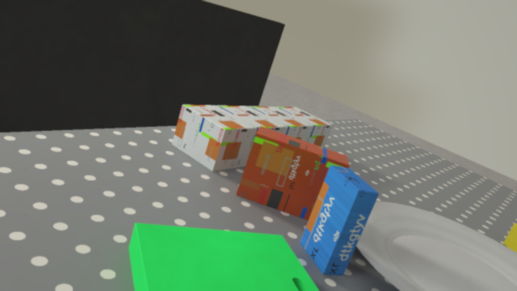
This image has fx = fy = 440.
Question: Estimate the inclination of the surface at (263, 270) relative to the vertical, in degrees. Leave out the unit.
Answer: 90

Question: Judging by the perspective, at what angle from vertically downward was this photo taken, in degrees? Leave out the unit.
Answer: 73

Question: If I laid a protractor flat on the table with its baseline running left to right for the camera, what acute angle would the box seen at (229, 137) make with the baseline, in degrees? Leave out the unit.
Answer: 50

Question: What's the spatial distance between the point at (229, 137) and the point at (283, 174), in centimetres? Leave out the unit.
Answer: 8

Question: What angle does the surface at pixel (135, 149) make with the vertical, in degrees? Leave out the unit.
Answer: 90

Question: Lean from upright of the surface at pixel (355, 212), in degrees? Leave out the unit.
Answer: 0

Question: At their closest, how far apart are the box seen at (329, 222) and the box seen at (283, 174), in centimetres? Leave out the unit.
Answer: 4

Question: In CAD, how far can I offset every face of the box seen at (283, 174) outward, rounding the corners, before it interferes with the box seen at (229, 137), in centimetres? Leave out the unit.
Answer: 3

